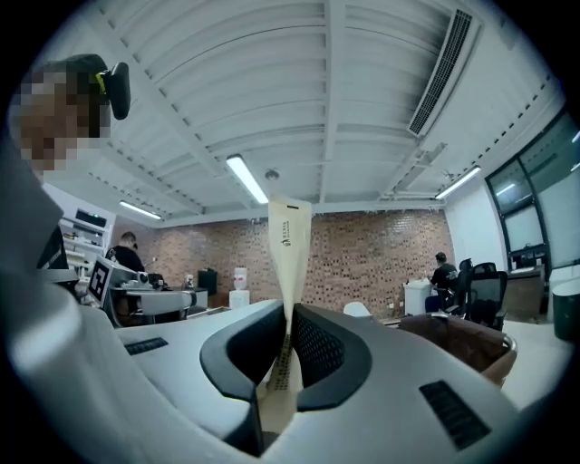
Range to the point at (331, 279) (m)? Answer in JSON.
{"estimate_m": 3.19}
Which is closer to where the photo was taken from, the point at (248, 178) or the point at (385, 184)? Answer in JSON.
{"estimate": "point at (248, 178)"}
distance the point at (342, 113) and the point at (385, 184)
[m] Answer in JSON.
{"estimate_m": 2.34}
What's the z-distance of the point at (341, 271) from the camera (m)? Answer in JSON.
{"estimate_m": 3.21}
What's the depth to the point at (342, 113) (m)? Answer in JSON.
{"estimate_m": 1.50}
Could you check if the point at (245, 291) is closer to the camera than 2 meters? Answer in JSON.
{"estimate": false}
